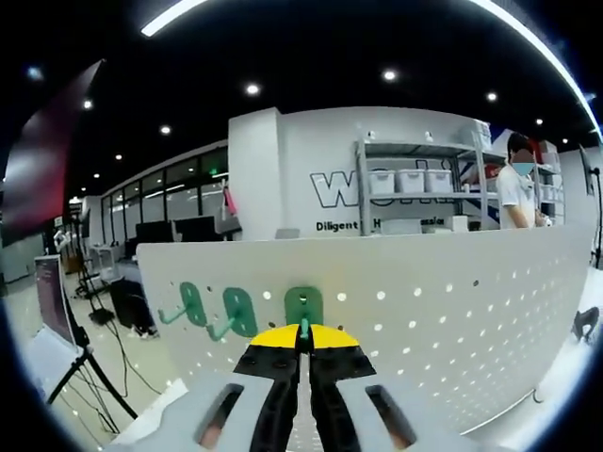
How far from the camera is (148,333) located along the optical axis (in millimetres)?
1420

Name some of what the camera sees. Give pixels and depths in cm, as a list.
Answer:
- white perforated mounting plate [424, 311]: 11.2 cm
- green plastic hook [303, 311]: 12.6 cm

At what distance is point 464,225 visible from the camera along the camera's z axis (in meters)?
1.799

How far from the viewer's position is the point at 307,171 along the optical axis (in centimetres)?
252.1

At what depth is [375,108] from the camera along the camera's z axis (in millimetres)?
2261

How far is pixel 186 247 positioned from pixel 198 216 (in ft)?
12.056

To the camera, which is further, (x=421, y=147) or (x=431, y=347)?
(x=421, y=147)

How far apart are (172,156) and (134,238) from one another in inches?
86.84

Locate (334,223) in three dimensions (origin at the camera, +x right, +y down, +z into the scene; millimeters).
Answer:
(377, -115, 2530)

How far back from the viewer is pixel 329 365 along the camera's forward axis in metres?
0.064

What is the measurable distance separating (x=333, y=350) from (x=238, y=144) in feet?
8.957

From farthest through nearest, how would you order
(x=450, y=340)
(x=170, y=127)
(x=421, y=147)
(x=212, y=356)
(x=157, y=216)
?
(x=157, y=216)
(x=170, y=127)
(x=421, y=147)
(x=212, y=356)
(x=450, y=340)

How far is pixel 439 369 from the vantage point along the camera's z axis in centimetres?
11.4

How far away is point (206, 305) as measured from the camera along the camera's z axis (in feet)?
0.481

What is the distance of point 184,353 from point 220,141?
3.674 meters

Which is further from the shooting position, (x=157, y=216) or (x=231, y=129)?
(x=157, y=216)

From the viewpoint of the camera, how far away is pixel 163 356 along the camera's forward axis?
118.6 centimetres

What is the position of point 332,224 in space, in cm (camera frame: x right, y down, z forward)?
(35.3, -10.3, 253.5)
